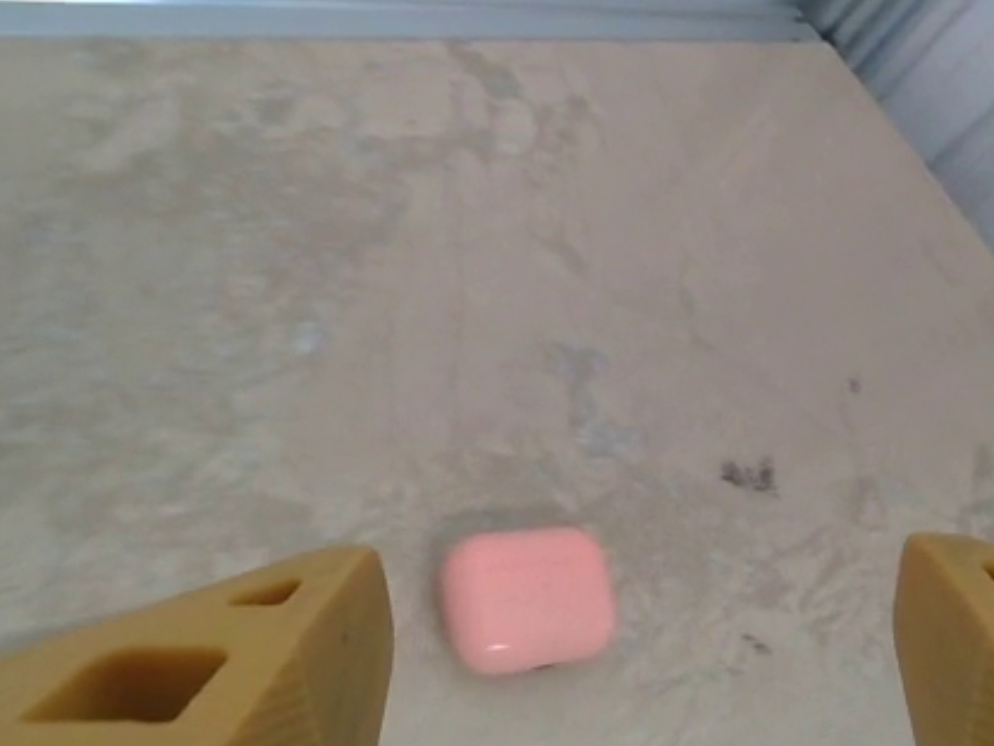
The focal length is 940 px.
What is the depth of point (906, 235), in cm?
61.2
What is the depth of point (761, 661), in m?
0.361
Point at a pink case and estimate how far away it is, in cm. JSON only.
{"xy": [529, 603], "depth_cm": 30.5}
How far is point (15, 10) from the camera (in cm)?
38.4
